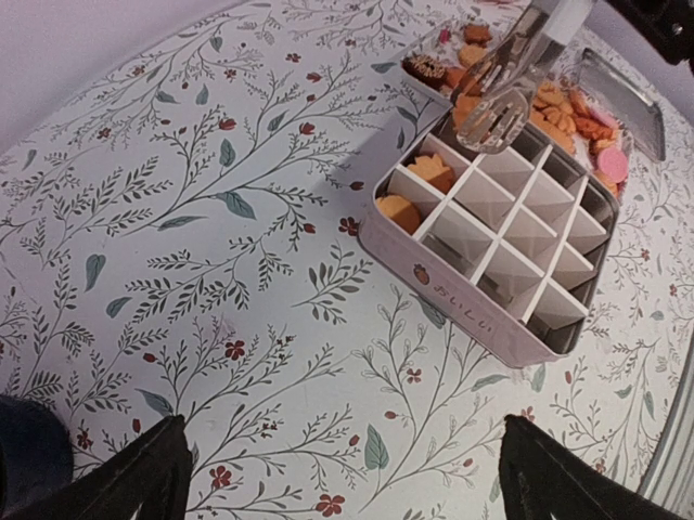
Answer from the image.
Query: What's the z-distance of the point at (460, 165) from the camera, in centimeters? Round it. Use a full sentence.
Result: The camera is separated from the point at (460, 165) by 27 cm.
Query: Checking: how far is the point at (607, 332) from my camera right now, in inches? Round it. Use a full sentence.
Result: In this image, the depth of the point at (607, 332) is roughly 11 in.
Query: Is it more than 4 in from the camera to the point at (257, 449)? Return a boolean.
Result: True
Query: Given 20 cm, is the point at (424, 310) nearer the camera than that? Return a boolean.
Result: False
